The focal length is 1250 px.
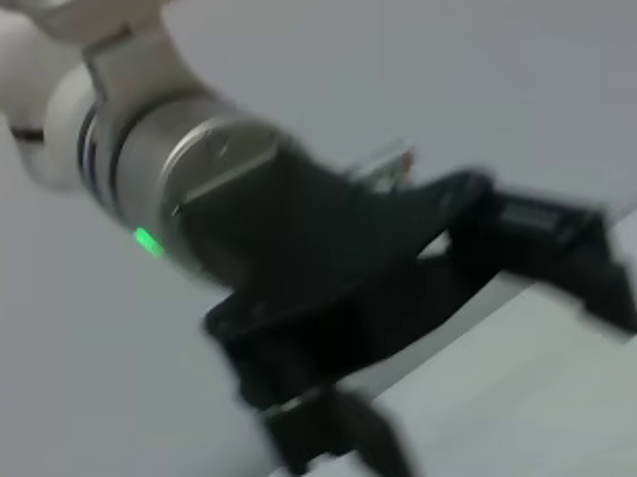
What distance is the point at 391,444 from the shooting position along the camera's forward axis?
36.7cm

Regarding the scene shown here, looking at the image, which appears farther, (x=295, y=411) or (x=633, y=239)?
(x=633, y=239)

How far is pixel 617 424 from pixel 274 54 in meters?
0.37

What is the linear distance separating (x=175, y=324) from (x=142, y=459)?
0.09 metres

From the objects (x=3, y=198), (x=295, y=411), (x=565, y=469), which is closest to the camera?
(x=295, y=411)

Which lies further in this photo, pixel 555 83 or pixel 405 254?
pixel 555 83

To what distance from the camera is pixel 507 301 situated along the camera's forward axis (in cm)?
88.6

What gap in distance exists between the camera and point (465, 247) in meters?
0.39

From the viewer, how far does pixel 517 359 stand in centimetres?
77.0

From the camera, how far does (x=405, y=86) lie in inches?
34.32

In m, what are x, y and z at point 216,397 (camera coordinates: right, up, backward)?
(-0.068, -0.107, -0.847)

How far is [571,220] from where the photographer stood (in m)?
0.37

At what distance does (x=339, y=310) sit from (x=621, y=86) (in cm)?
59.2

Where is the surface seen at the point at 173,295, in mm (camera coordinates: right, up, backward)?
(-95, -38, -836)

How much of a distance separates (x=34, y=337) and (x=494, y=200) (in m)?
0.49

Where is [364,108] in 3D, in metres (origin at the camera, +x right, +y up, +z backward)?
(0.031, 0.088, -0.869)

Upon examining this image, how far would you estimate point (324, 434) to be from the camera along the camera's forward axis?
0.37 meters

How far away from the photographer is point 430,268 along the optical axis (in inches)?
14.79

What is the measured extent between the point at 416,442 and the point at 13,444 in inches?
10.25

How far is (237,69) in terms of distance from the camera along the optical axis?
2.788 ft

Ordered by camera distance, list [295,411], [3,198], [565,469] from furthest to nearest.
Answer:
1. [3,198]
2. [565,469]
3. [295,411]
